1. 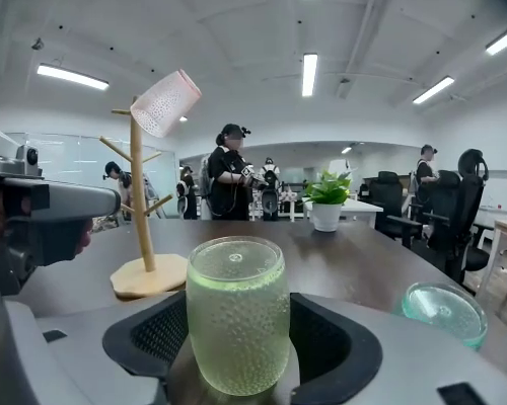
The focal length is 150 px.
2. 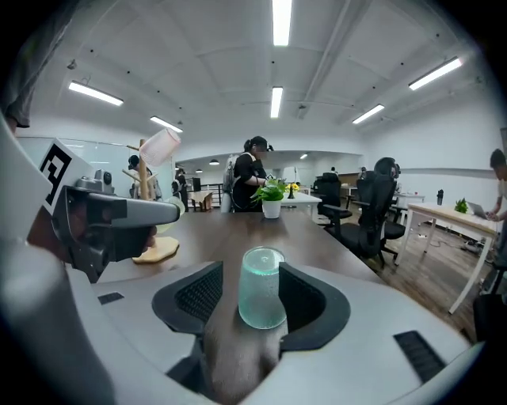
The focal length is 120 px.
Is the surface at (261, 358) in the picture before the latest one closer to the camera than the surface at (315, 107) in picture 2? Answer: yes
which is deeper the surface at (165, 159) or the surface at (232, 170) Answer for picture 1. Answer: the surface at (165, 159)
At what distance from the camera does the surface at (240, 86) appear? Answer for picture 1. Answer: 3.5 m
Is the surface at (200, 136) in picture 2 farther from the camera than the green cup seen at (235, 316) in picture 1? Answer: yes
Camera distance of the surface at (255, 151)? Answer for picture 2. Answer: 1.2 m
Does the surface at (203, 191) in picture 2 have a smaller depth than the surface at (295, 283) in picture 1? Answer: no
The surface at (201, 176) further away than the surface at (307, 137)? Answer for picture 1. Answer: no
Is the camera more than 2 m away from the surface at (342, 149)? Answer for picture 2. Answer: yes
